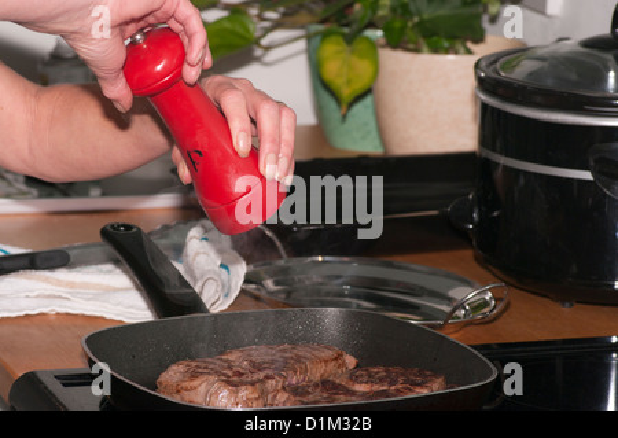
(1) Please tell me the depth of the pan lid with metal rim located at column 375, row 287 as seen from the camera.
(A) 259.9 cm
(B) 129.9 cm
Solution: (B)
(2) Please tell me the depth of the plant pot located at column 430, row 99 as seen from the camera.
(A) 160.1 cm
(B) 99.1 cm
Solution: (A)
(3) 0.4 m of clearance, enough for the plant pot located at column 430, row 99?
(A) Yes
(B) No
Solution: (A)
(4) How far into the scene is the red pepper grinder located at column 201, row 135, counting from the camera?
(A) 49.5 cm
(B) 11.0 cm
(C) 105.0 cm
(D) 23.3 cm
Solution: (C)
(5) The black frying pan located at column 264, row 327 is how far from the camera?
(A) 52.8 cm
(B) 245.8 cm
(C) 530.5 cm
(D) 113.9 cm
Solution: (D)
